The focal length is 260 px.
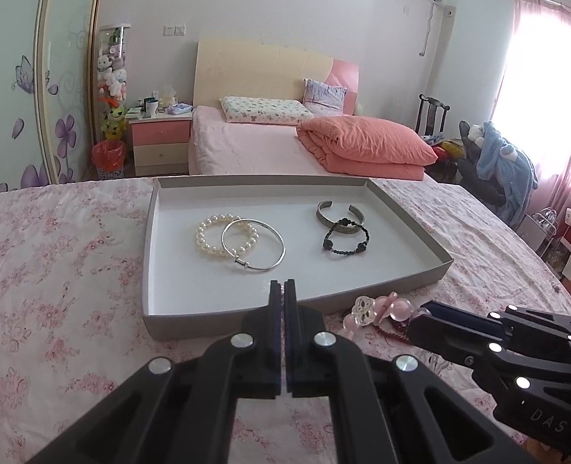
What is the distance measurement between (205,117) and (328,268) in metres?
1.719

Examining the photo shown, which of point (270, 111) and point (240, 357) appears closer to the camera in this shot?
point (240, 357)

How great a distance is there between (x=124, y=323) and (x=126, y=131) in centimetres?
196.0

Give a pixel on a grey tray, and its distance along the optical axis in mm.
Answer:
[214, 323], 178 mm

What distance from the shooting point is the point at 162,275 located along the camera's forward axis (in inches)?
8.89

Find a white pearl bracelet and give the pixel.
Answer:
[205,239]

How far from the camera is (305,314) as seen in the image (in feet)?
0.317

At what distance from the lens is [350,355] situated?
0.233 ft

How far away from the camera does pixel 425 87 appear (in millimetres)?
2534

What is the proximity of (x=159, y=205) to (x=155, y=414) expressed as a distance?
29.6 centimetres

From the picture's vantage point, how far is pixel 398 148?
124.8 cm

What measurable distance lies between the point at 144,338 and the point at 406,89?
323.7 cm

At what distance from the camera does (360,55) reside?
2077 mm

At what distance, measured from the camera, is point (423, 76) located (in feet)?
7.957

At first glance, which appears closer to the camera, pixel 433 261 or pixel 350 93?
pixel 433 261

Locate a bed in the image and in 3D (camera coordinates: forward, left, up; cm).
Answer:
(265, 149), at (135.6, 10.6, 44.0)

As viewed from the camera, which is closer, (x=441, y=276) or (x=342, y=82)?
(x=441, y=276)

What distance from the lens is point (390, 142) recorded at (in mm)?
1237

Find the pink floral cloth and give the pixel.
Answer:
[47,308]

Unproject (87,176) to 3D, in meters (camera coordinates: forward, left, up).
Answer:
(1.575, 1.523, 0.411)

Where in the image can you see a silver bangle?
(278, 244)

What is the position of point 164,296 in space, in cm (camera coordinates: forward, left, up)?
(20.8, 10.5, -5.7)

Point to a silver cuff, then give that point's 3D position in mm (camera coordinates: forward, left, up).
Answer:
(326, 213), at (361, -57, 25)
